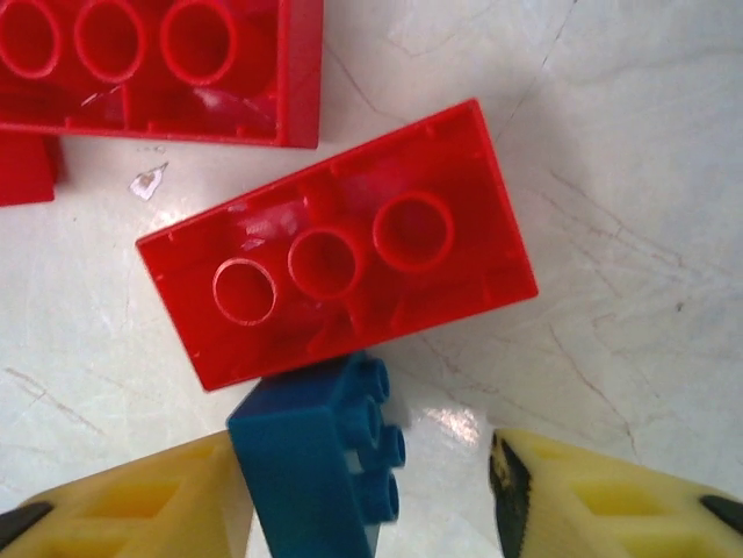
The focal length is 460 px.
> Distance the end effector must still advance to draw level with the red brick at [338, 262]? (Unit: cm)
0.8 cm
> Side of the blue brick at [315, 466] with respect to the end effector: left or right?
left
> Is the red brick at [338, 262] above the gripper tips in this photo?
yes
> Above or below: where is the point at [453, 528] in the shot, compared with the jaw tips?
below
